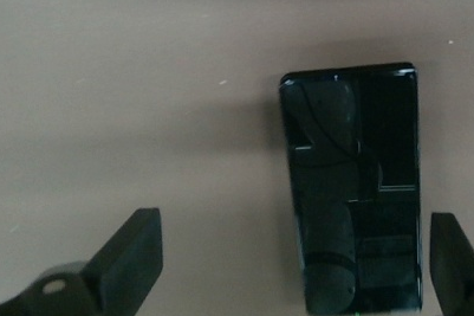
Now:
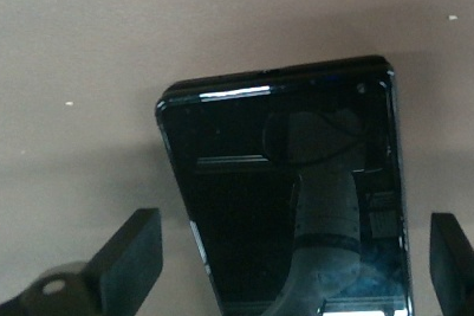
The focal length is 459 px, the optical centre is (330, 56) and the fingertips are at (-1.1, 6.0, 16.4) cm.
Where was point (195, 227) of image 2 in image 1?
[290, 177]
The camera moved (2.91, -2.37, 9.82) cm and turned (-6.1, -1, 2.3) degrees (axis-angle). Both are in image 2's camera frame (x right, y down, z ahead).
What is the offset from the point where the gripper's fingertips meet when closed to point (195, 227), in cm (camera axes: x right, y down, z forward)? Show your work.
Same point in image 1: (290, 177)
Lens distortion: small
Without the rotation = (290, 177) rotated by (6.1, 1, -2.3) degrees = (303, 127)
Shift in x = 303 - 195 = 108 px
Pixels from centre = 303 - 330 = -27 px
Depth = (focal length * move right - pixels from centre * move ahead) / shift = (459 * 2.91 - (-27) * 9.82) / 108 = (1335.69 - (-265.14)) / 108 = 1600.83 / 108 = 14.8 cm
Right of the camera = (x - centre x) * depth / focal length = (195 - 330) * 14.8 / 459 = -4.4 cm
Down from the camera = (y - centre y) * depth / focal length = (227 - 56) * 14.8 / 459 = 5.5 cm
From the fingertips = (right, down, depth) - fingertips = (-4.4, 5.5, 14.8) - (-1.1, 6.0, 16.4) = (-3.3, -0.5, -1.6) cm
If I closed now, would that point be between the fingertips? maybe
